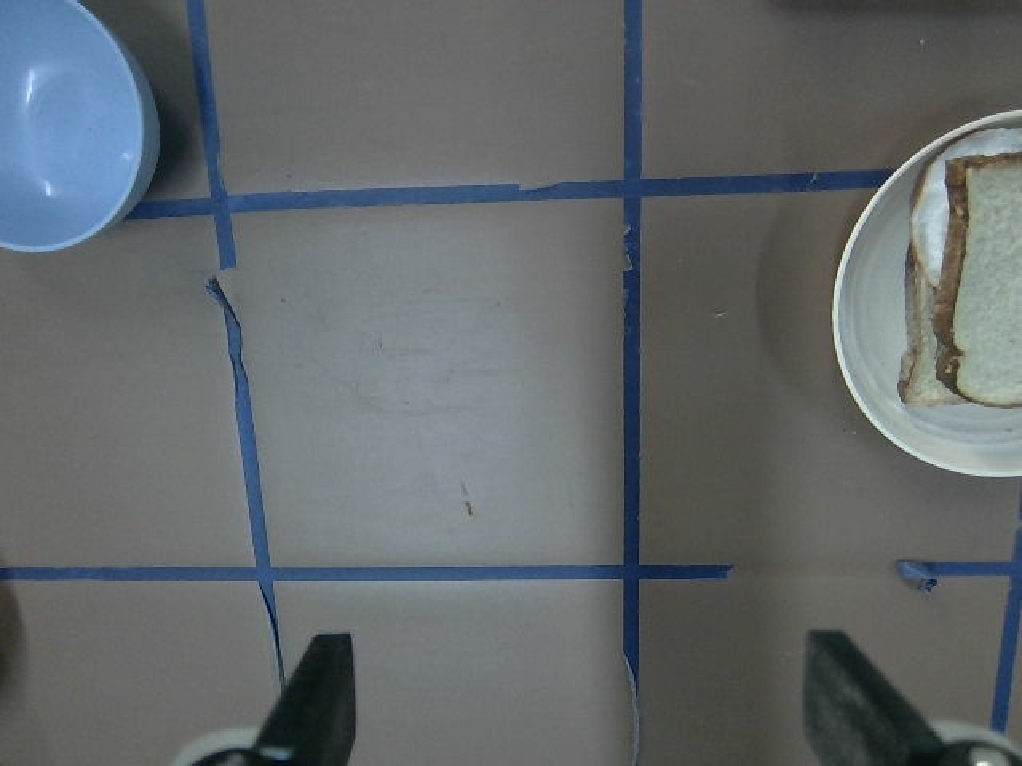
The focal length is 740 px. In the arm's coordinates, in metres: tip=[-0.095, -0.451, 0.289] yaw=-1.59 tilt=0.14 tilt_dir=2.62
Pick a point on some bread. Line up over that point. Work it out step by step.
Bread: at (978, 310)
Where the gripper would land: (567, 370)
Offset right in the image: about 0.214 m
Offset up in the image: about 0.043 m
Image right, in the arm's axes = (cos(yaw), sin(yaw)) = (cos(-1.59), sin(-1.59)) = (-0.019, -1.000)
Image up, in the arm's axes = (-sin(yaw), cos(yaw)) = (1.000, -0.019)
Move = offset right * image right + offset up * image up = 0.214 * (-0.019, -1.000) + 0.043 * (1.000, -0.019) = (0.039, -0.215) m
Goal = tip + move = (-0.095, -0.451) + (0.039, -0.215) = (-0.056, -0.666) m
Distance to move = sqrt(0.039^2 + (-0.215)^2) = 0.219 m
Lined up already (within 0.02 m)? 0.219 >= 0.02, so no
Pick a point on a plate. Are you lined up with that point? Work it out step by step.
Plate: at (974, 439)
Where the gripper would land: (567, 370)
Offset right in the image: about 0.242 m
Offset up in the image: about -0.038 m
Image right, in the arm's axes = (cos(yaw), sin(yaw)) = (cos(-1.59), sin(-1.59)) = (-0.019, -1.000)
Image up, in the arm's axes = (-sin(yaw), cos(yaw)) = (1.000, -0.019)
Move = offset right * image right + offset up * image up = 0.242 * (-0.019, -1.000) + (-0.038) * (1.000, -0.019) = (-0.043, -0.241) m
Goal = tip + move = (-0.095, -0.451) + (-0.043, -0.241) = (-0.138, -0.692) m
Distance to move = sqrt((-0.043)^2 + (-0.241)^2) = 0.245 m
Lined up (within 0.02 m)? 0.245 >= 0.02, so no
